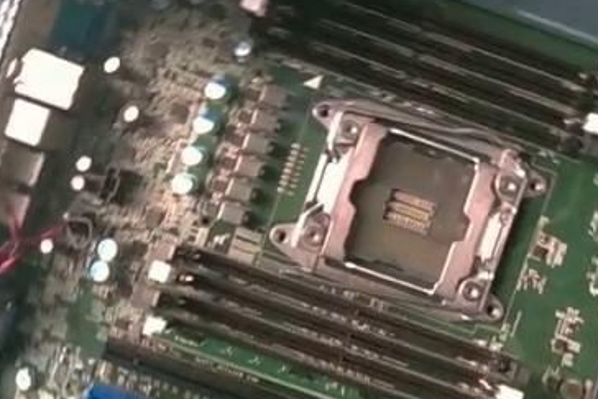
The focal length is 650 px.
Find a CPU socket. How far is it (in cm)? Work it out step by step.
Pixel: (413, 201)
Edges: (314, 179), (505, 240)
Span in pixels = √((505 - 314)² + (240 - 179)²) = 201 px
Actual span ≈ 8.4 cm
Distance = focal length × actual span / span in pixels = 650 × 8.4 / 201 = 27.2 cm
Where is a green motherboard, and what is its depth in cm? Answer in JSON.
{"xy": [377, 202], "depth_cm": 27.2}
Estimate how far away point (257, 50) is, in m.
0.28
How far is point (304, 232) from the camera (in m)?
0.27
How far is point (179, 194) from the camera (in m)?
0.28
